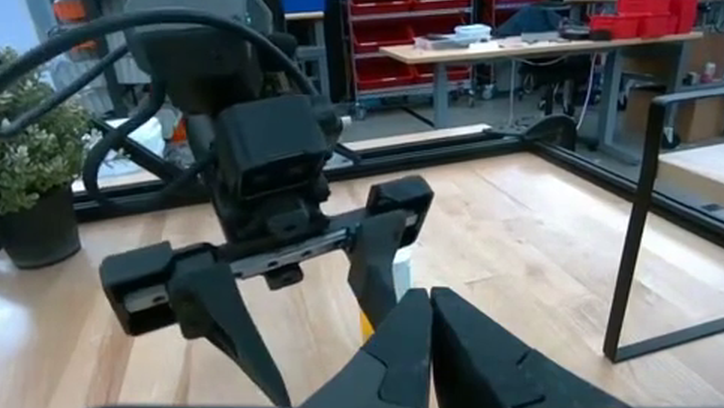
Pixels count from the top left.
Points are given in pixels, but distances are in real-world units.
[INFO] point-to-point distance the spot at pixel x=468, y=273–the spot at pixel x=174, y=8: 31.8 cm
[INFO] estimated depth of the spot at pixel x=577, y=6: 352.1 cm
[INFO] camera depth of the spot at pixel x=657, y=285: 40.1 cm
[INFO] the spot at pixel x=342, y=107 camera distance: 472.0 cm
[INFO] distance camera to the spot at pixel x=721, y=300: 37.5 cm
[INFO] Euclidean distance the spot at pixel x=579, y=309 to the spot at pixel x=342, y=107: 446.9 cm
